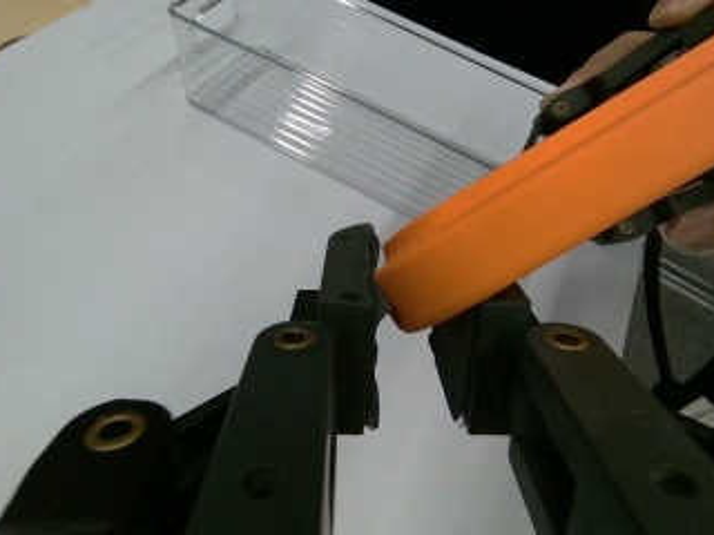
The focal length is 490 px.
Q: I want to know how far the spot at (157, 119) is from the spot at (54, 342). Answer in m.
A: about 0.179 meters
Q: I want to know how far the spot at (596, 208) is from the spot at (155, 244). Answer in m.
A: about 0.279 meters
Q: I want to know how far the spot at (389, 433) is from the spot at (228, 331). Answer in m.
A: about 0.108 meters
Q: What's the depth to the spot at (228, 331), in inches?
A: about 11.1 inches
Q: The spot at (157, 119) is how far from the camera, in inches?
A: about 14.2 inches
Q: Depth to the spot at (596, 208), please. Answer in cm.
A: about 8.0 centimeters
